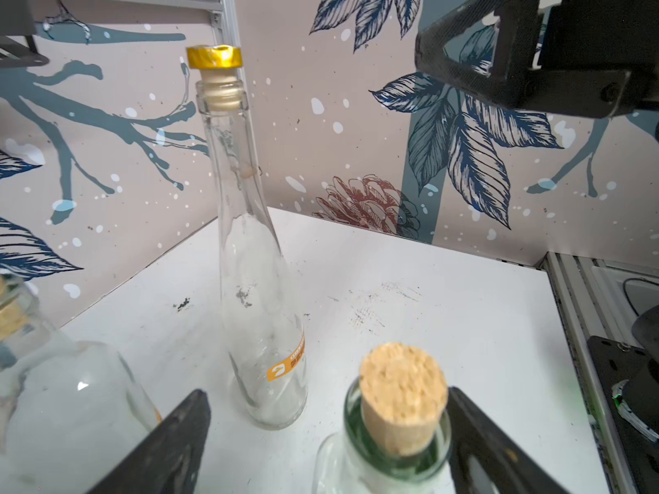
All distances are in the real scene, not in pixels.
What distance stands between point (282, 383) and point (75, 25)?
0.553 m

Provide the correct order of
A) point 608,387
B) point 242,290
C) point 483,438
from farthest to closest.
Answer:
1. point 608,387
2. point 242,290
3. point 483,438

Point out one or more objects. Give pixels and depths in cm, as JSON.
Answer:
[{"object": "orange label", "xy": [286, 363], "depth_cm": 25.7}]

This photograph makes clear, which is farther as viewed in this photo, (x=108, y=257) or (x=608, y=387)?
(x=108, y=257)

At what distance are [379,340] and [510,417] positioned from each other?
169 mm

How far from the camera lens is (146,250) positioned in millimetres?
567

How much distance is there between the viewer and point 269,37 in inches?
22.37

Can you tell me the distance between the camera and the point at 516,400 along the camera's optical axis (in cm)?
34.5

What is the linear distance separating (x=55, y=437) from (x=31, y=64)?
1.060 feet

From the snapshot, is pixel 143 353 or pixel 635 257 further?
pixel 635 257

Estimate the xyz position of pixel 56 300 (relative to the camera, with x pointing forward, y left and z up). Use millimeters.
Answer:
(442, 445, -82)

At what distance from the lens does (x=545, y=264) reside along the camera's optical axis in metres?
0.569

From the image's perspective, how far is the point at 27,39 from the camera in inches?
10.32

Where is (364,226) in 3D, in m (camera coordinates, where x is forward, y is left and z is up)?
(0.724, -0.089, 0.052)

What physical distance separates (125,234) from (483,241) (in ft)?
2.406

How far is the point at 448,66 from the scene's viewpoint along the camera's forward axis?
14.4 centimetres

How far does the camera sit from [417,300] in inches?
18.58

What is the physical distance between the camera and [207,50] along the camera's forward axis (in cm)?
14.1
